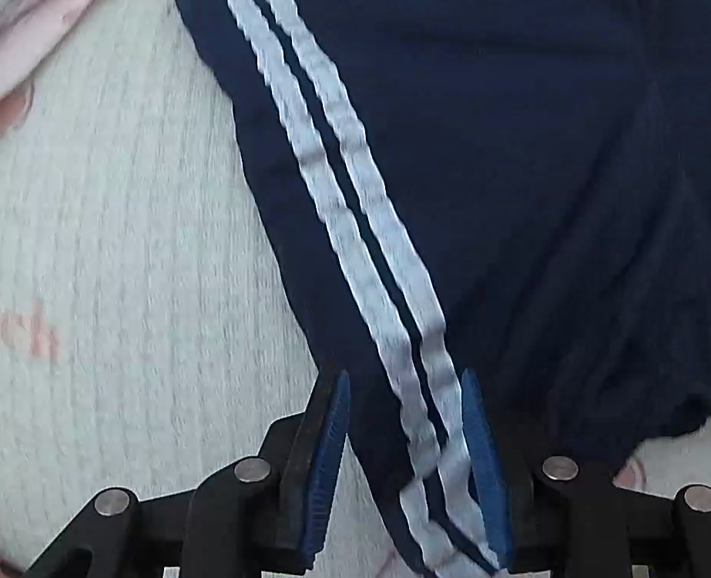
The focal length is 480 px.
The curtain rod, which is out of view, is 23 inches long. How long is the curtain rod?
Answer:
23 inches
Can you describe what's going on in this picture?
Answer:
A black gripper with blue pads is reaching over a dark navy garment with two white stripes. The garment lies on a pale, textured fabric with some faint pinkish printing.
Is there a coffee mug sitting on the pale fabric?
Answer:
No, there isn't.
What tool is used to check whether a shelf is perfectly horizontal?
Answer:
A spirit level
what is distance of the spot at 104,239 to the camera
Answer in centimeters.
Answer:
20.6
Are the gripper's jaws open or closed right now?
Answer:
The gripper is open, with a gap between its two jaws.
